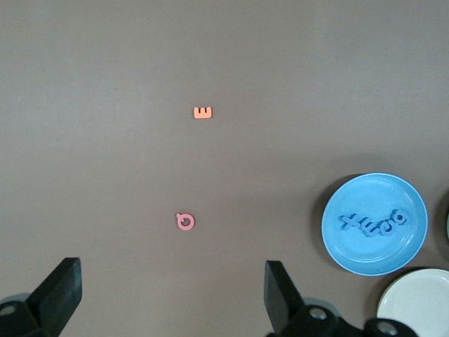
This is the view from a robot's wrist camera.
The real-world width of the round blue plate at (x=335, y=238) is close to 19.7 cm.
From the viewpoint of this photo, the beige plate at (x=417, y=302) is 61.1 cm away.
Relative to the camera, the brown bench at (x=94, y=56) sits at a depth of 58.7 cm.
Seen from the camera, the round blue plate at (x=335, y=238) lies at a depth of 60.3 cm.
